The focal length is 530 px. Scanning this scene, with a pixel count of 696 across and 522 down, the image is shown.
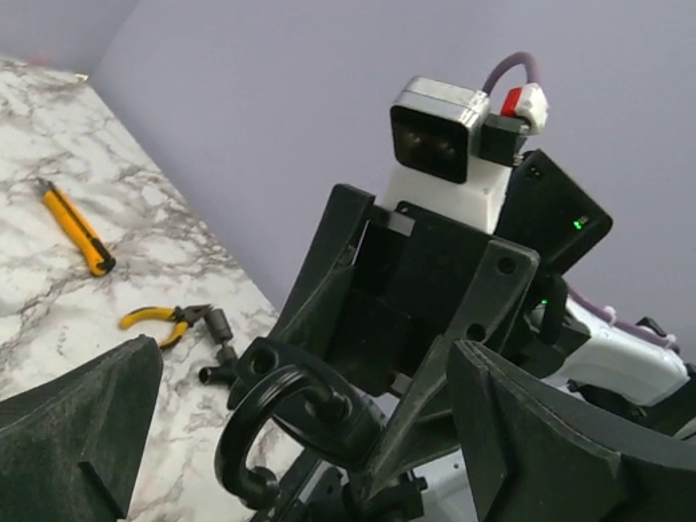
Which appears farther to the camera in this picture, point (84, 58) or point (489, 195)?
point (84, 58)

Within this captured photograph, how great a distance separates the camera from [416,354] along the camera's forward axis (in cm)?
26.8

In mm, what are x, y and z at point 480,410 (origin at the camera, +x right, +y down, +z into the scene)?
(31, 35, 121)

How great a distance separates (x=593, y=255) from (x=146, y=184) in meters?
0.674

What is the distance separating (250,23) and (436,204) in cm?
68.9

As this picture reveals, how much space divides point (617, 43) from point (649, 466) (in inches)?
30.37

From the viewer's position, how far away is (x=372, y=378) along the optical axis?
274 mm

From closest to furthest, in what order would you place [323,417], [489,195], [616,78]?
[323,417]
[489,195]
[616,78]

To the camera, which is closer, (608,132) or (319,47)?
(608,132)

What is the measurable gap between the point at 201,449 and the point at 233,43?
2.060ft

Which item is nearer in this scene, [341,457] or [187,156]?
[341,457]

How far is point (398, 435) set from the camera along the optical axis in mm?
201

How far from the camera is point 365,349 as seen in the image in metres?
0.275

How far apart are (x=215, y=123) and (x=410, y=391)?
2.495 feet

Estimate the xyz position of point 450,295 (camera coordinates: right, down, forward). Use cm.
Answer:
(5.0, 1.7, 25.6)

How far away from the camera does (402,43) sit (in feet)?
2.537

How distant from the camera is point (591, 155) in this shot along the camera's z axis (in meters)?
0.723

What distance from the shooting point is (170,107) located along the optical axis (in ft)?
2.933

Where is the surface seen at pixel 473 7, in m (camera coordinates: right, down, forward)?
(0.172, -0.348, 0.741)

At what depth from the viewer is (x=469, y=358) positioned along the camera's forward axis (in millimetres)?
131

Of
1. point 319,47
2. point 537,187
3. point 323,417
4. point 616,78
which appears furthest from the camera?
point 319,47

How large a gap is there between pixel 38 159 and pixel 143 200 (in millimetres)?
157

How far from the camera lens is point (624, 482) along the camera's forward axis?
63mm
